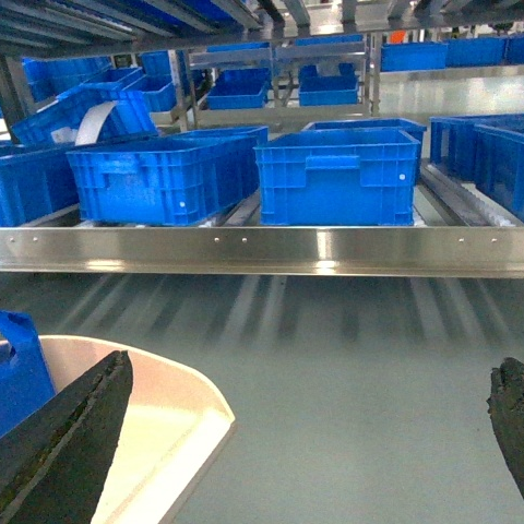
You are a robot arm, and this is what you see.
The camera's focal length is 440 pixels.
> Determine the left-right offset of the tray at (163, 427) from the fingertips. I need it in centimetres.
7.5 left
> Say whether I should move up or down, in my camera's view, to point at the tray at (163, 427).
down
